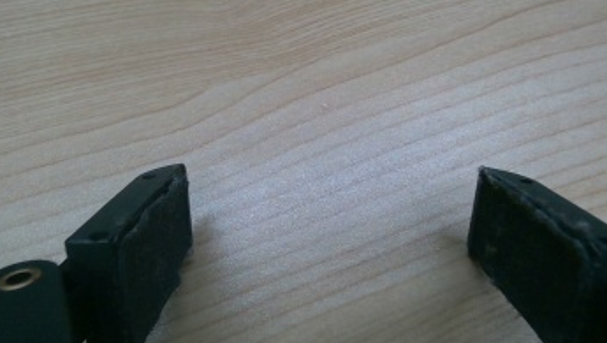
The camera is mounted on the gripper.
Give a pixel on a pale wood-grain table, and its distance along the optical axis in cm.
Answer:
x=291, y=62, 14.2 cm
